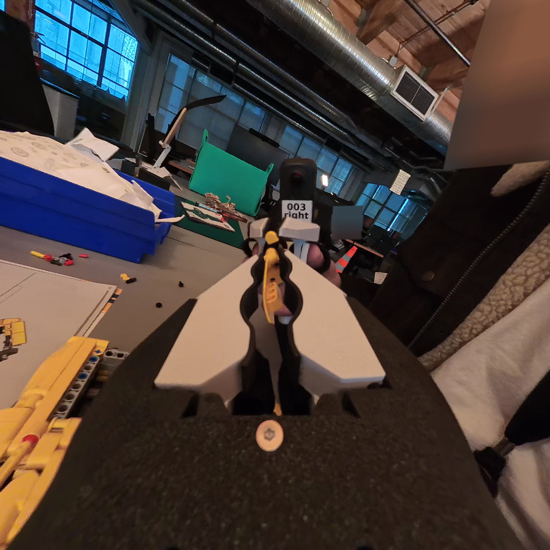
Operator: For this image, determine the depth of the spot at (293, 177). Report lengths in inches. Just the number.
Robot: 11.1
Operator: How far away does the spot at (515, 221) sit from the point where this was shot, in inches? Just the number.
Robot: 8.6
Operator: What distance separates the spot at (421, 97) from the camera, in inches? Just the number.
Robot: 123.9
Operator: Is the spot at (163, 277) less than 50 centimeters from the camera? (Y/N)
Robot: Y
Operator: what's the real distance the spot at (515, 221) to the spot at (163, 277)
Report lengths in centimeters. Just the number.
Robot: 46.7
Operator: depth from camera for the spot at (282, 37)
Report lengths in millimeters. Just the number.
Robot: 3798
